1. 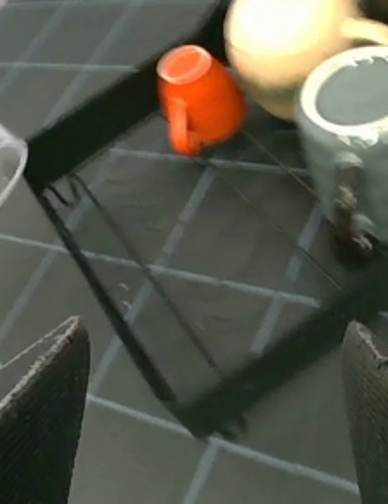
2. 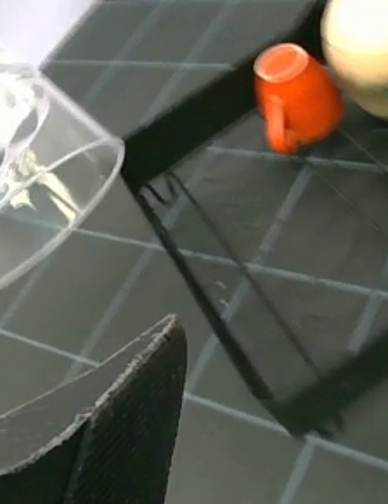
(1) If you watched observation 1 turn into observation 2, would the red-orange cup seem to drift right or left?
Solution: right
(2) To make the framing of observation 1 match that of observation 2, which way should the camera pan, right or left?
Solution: left
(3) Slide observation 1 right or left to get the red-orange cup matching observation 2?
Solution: right
